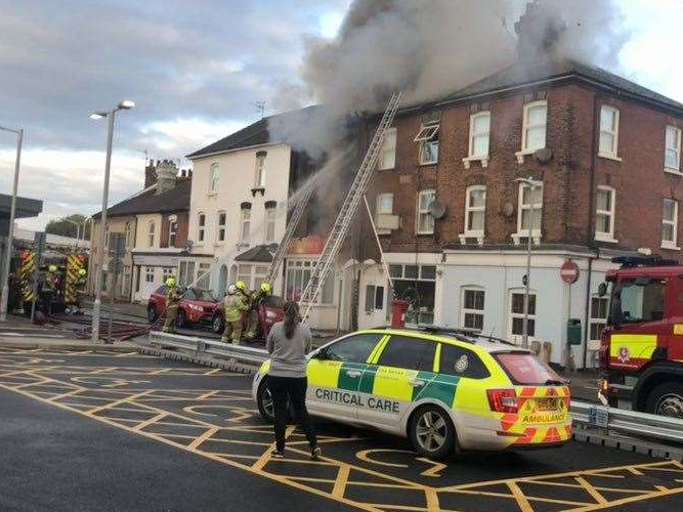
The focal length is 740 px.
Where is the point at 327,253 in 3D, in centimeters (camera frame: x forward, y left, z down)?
(2639, 49, -10)

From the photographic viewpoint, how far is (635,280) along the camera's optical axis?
11032 millimetres

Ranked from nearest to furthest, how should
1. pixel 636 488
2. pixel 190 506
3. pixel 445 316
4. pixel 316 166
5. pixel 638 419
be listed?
pixel 190 506
pixel 636 488
pixel 638 419
pixel 445 316
pixel 316 166

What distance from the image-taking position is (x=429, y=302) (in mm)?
25251

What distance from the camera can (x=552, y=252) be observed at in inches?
810

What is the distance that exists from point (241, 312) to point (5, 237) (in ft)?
42.5

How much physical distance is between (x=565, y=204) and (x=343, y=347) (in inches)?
529

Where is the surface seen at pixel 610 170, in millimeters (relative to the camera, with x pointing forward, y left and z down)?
(22070, -8198, -2607)

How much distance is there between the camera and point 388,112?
2666 cm

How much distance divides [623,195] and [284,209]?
14569mm

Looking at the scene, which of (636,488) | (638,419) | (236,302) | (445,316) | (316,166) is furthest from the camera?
(316,166)

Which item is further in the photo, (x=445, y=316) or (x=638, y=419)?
(x=445, y=316)

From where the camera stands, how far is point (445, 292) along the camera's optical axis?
24273 mm

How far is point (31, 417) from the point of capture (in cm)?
967

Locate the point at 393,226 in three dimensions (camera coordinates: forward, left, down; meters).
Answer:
(26.81, -1.90, -1.06)

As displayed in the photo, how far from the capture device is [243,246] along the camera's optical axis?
33.7 meters

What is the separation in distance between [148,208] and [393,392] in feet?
123

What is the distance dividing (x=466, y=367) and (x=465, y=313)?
15.7m

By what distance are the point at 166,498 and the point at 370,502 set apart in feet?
5.67

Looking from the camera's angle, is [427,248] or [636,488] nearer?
[636,488]

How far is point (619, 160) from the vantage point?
877 inches

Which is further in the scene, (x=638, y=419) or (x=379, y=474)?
(x=638, y=419)

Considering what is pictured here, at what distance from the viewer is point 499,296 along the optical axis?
2238 centimetres
